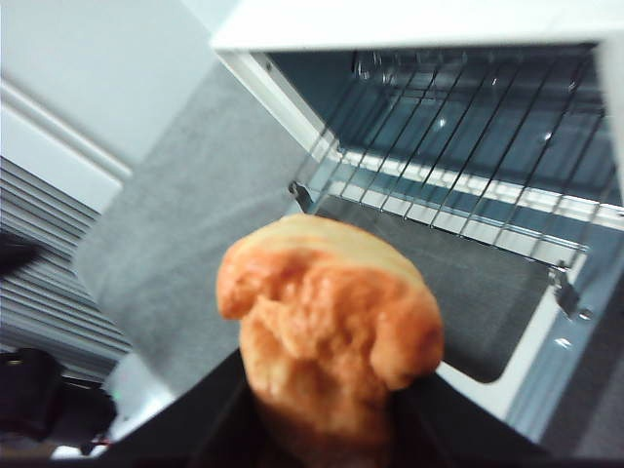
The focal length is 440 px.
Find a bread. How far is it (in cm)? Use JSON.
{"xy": [327, 327], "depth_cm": 7.8}
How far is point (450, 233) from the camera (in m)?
0.38
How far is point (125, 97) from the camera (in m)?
1.28
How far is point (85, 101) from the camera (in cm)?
121.7
